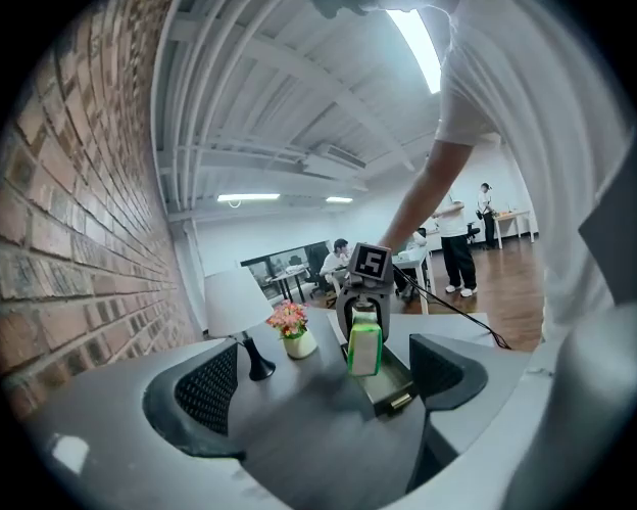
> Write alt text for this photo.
A person uses a hand-held gripper at a grey table in a busy room with a brick wall.
> Is the spot at pixel x=278, y=172 less than 4 m away from where the picture was taken? True or false?
true
> What's the camera's distance to the spot at pixel x=292, y=181, in m? Leave out the unit.
3.38
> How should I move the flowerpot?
Grip the pot, not the blooms.
> What's the depth of the box at x=389, y=383 in this frame, in m? Leave out the unit.
0.28
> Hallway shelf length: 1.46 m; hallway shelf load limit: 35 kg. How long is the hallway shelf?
1.46 m
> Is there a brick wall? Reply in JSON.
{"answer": "yes"}
> Please report how much more distance separates the camera from the spot at pixel x=278, y=237 than from the spot at pixel x=415, y=143. Measure in m. Leave out the unit.
1.75
